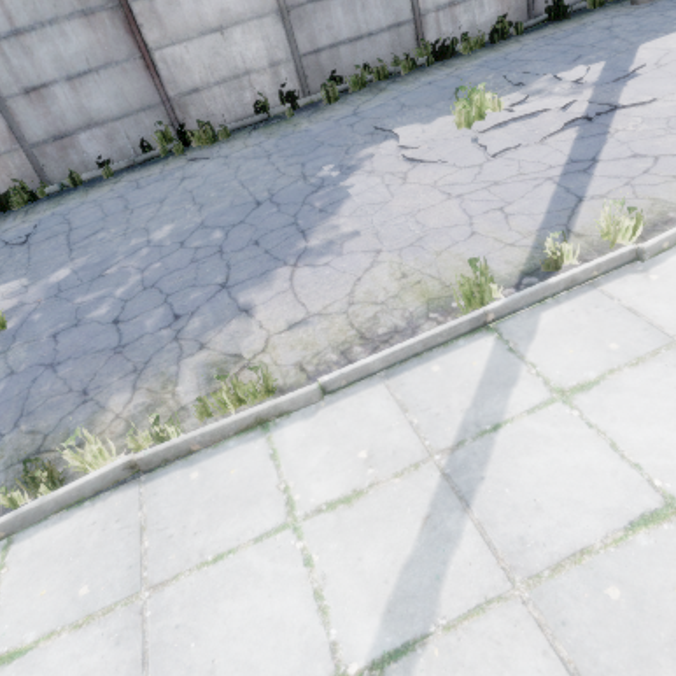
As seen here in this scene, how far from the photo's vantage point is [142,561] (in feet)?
12.5

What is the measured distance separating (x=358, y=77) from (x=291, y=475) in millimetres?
10180

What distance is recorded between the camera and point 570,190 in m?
6.11

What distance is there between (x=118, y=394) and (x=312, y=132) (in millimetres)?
6796

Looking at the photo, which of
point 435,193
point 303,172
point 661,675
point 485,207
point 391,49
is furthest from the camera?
point 391,49

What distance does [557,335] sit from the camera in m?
4.38

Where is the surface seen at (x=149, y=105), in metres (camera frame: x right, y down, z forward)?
(-3.88, -4.85, 11.44)

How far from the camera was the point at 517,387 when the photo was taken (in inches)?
160

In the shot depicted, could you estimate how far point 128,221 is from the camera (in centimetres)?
896

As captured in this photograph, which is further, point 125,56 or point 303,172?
point 125,56

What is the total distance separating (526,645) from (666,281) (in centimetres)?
318

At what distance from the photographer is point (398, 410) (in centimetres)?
422

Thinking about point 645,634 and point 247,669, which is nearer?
point 645,634

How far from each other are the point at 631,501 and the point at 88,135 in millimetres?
11814

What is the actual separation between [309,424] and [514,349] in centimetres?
171

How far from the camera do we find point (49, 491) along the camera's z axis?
4483 millimetres

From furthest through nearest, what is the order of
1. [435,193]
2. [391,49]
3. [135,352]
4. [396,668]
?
[391,49] > [435,193] > [135,352] > [396,668]

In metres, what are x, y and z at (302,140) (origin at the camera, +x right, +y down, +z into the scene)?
(-0.64, -3.62, 10.00)

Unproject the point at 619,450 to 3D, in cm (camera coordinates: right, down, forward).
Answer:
(174, 68, 346)

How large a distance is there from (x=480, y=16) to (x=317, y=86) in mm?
4207

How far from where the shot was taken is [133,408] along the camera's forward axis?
509cm

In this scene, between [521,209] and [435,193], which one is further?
[435,193]

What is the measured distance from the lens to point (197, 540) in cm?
381
